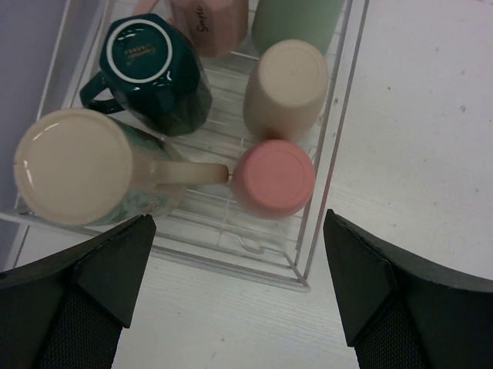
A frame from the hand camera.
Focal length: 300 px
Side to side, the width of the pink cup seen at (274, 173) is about 6 cm.
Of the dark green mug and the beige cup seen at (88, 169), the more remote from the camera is the dark green mug.
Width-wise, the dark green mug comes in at 10 cm.
